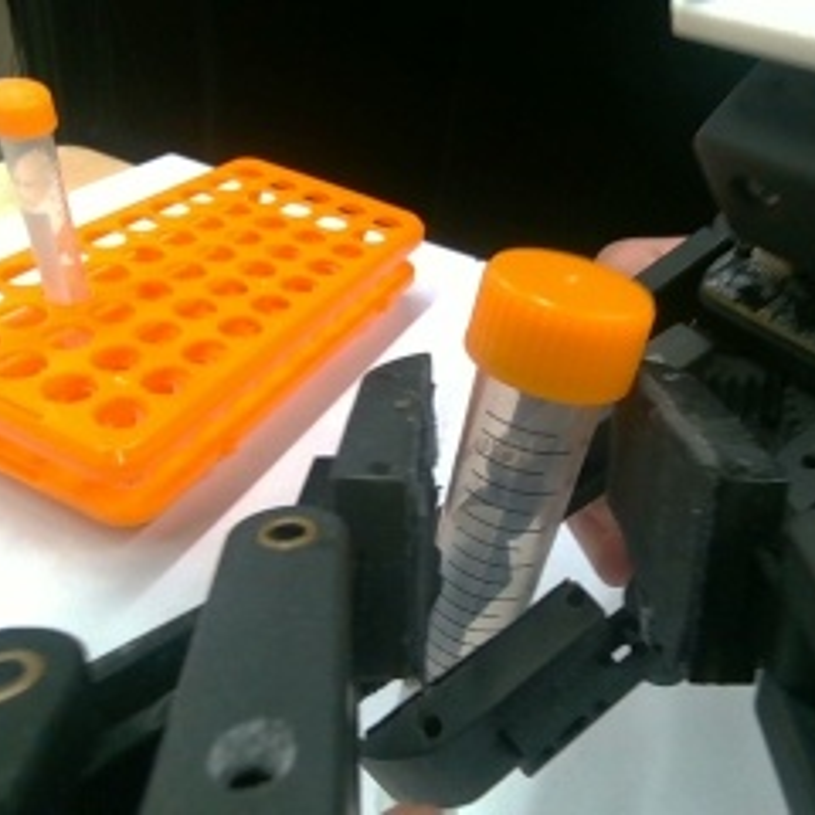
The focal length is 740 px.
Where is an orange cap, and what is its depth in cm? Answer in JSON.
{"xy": [562, 324], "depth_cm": 8.8}
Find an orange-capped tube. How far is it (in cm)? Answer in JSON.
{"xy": [15, 100], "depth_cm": 23.5}
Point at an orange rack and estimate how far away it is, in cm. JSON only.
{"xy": [100, 395], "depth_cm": 25.3}
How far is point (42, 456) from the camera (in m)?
0.260
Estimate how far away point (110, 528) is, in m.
0.270
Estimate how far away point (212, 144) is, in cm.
129.8
